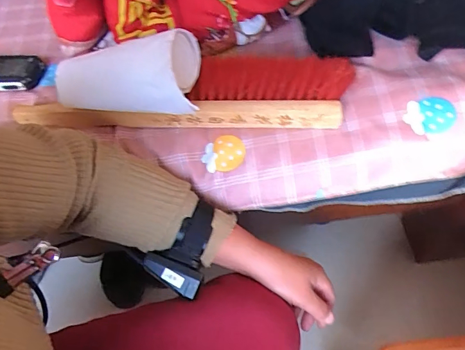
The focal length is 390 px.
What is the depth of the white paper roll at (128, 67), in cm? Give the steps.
Edges: (57, 66), (199, 73)
Physical span ≈ 15.9 cm
Span in the image = √((199 − 57)² + (73 − 66)²) = 142 px
Depth = focal length × physical span ÷ span in the image = 390 × 15.9 ÷ 142 = 43.7 cm
